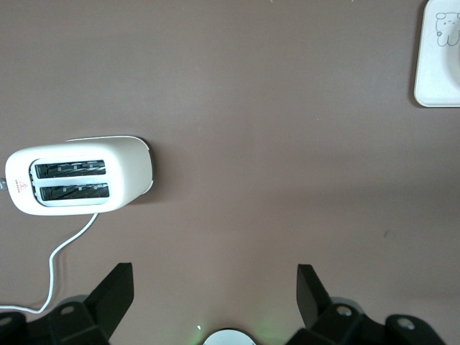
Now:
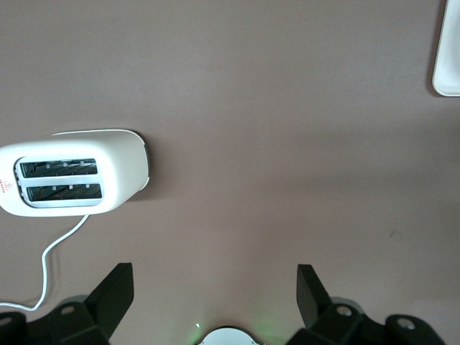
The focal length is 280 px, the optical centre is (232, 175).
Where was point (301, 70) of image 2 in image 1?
[294, 79]
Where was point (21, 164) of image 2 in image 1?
[36, 166]
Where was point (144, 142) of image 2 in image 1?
[148, 148]
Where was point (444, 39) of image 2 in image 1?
[423, 50]
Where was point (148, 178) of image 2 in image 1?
[152, 181]
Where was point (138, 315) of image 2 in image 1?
[141, 317]
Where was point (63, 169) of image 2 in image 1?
[74, 172]
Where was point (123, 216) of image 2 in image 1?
[127, 219]
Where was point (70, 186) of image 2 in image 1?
[79, 188]
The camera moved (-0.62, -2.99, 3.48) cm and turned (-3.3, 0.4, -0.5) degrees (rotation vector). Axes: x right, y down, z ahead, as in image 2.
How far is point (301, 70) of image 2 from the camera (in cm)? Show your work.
Match in image 1: (294, 79)
Lens distortion: small
With the camera's turn undone = (294, 79) rotated by (3.3, -0.4, 0.5) degrees = (294, 61)
Disparity in y = 61 - 70 = -9 px, too small to triangulate
Estimated depth ~ 54.7 cm
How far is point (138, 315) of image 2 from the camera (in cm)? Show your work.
Match in image 1: (141, 317)
Lens distortion: small
With the camera's turn undone = (141, 317) rotated by (3.3, -0.4, 0.5) degrees = (140, 297)
Disparity in y = 297 - 315 = -18 px
Pixels from centre = 297 - 175 = 122 px
Depth = (focal length * move down - pixels from centre * move ahead) / disparity = (280 * (-2.99) - 122 * 3.48) / (-18) = (-837.2 - 424.56) / (-18) = -1261.76 / (-18) = 70.1 cm
